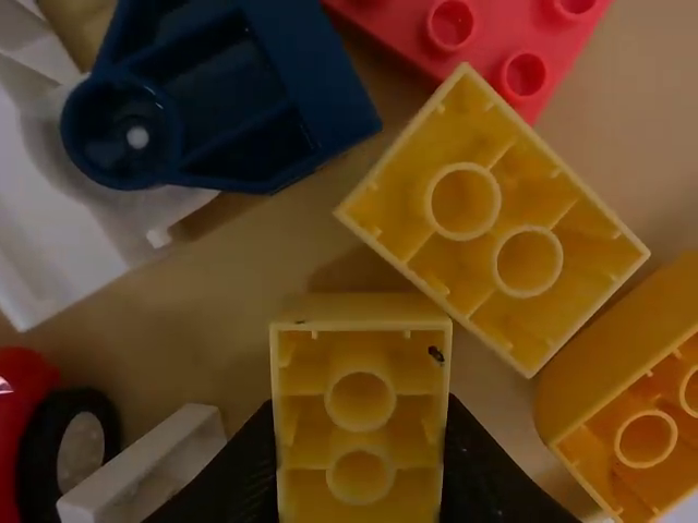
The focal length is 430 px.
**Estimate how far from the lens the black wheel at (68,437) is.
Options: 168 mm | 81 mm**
81 mm

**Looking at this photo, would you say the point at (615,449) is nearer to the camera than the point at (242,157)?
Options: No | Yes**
No

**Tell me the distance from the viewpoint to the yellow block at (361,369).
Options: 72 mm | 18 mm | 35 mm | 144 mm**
72 mm

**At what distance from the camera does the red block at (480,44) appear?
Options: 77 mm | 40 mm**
77 mm

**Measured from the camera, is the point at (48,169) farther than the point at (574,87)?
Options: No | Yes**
No

